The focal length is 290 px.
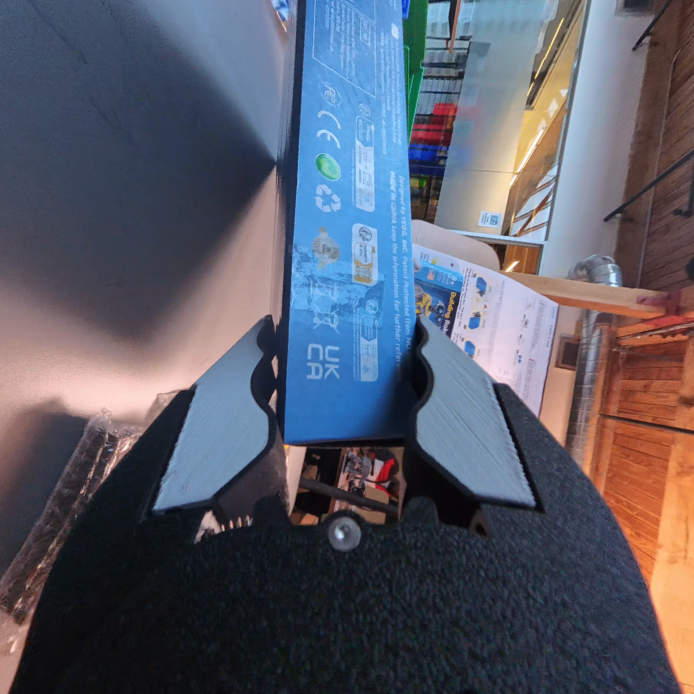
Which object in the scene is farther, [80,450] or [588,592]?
[80,450]

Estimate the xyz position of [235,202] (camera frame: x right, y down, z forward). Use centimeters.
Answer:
(-11.8, -15.3, 30.9)

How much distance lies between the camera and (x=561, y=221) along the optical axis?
3.842 meters

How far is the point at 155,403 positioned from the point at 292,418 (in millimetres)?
226

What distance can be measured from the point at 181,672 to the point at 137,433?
0.208 metres

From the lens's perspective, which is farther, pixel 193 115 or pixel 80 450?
pixel 193 115

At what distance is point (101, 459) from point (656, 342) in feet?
14.712

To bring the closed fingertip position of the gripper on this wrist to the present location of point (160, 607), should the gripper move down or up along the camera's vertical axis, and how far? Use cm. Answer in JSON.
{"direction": "down", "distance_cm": 5.3}

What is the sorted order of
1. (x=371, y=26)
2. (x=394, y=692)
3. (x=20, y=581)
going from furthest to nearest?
(x=20, y=581) → (x=371, y=26) → (x=394, y=692)

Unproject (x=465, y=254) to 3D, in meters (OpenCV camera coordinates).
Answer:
(0.238, -0.186, 0.584)

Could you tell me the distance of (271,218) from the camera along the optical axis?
38.1cm

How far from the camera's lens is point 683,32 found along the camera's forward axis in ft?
11.807

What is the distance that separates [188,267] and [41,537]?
206 mm

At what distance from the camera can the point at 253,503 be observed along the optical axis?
68 millimetres

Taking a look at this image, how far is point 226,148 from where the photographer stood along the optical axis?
28.1cm

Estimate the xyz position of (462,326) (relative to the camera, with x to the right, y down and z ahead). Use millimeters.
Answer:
(229, -40, 576)

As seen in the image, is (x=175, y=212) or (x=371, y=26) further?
(x=175, y=212)

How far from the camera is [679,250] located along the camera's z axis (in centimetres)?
307.3

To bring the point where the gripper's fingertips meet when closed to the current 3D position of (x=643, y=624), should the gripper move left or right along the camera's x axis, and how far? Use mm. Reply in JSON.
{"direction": "right", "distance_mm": 46}

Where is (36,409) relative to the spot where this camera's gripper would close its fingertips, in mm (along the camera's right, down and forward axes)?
(-183, 51, 19)

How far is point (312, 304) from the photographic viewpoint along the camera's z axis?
0.329ft

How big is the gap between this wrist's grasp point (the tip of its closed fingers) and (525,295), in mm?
633

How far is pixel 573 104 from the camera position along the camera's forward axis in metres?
3.923

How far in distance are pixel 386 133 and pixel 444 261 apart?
0.475 meters

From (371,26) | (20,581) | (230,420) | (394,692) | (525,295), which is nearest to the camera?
(394,692)

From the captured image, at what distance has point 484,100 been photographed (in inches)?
166.20

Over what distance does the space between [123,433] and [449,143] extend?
223.49 inches
